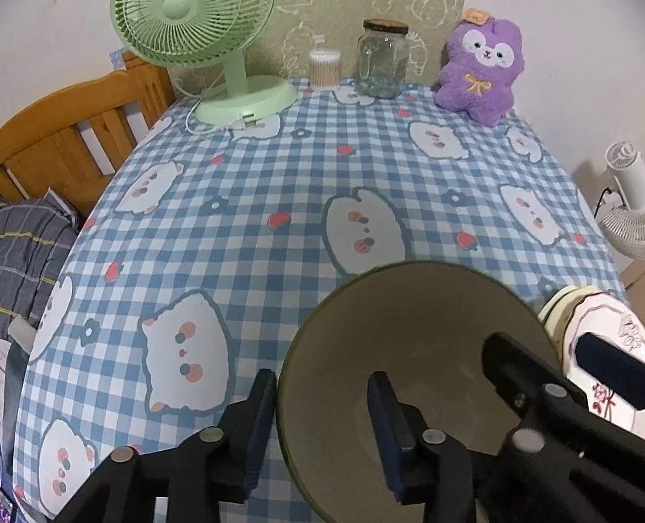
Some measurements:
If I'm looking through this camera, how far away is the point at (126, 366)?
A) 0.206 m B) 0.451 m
A) 0.206 m
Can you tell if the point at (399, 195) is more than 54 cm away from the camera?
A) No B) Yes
A) No
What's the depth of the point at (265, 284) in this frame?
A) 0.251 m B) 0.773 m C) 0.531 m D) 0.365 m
A) 0.251 m
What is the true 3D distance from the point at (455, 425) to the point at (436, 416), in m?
0.011 m
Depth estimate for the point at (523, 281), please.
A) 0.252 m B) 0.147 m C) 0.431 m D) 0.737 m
A) 0.252 m
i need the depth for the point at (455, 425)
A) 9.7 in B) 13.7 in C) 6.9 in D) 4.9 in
D) 4.9 in
